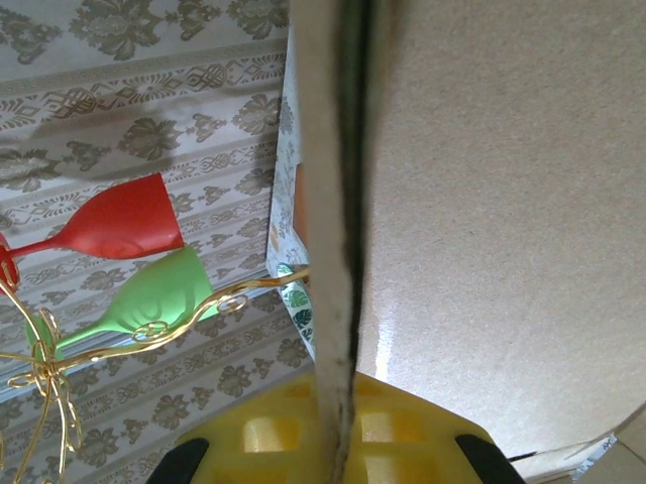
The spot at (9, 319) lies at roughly 0.610 m from the camera.
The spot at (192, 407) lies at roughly 0.791 m from the camera.
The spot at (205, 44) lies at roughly 0.392 m from the camera.
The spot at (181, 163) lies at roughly 0.515 m from the camera.
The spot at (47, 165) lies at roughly 0.421 m from the camera.
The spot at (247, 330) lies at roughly 0.887 m from the camera.
